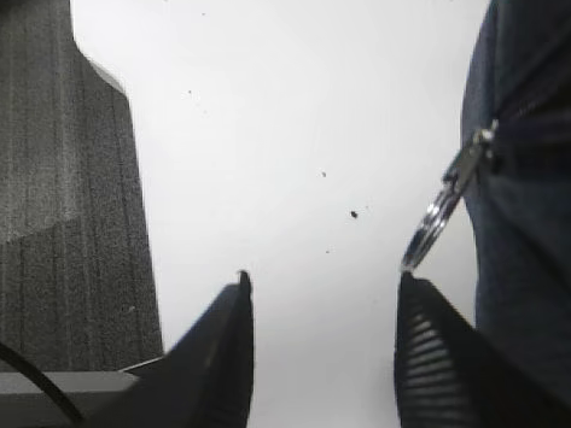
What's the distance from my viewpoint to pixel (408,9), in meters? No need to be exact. Around 0.28 meters.
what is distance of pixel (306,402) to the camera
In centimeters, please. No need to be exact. Approximately 21 centimeters.
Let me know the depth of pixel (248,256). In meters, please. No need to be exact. Somewhere near 0.24 meters.
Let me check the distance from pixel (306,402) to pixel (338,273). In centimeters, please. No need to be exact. 5 centimeters
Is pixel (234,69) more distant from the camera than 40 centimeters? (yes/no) No
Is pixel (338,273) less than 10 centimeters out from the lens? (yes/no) No
